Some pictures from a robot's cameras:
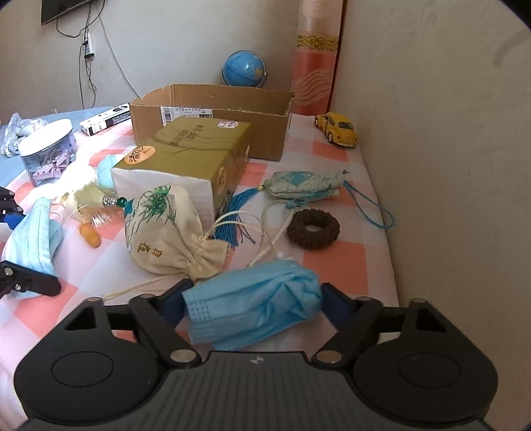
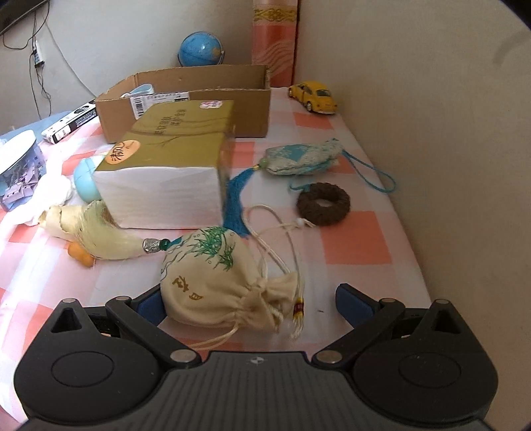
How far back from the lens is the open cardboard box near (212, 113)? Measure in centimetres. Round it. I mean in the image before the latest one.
28
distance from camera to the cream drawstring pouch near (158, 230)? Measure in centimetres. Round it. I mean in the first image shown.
16
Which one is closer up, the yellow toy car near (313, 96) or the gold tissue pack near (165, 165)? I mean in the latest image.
gold tissue pack
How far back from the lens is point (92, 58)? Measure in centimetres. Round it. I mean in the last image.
91
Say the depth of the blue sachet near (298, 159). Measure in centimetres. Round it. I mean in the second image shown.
22
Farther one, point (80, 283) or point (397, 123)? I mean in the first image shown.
point (397, 123)
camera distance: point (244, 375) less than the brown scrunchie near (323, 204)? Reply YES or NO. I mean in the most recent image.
YES
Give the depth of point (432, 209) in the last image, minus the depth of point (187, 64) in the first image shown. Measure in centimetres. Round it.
-95
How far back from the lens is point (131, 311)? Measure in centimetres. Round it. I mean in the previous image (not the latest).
8
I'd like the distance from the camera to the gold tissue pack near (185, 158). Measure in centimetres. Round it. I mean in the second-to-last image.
19
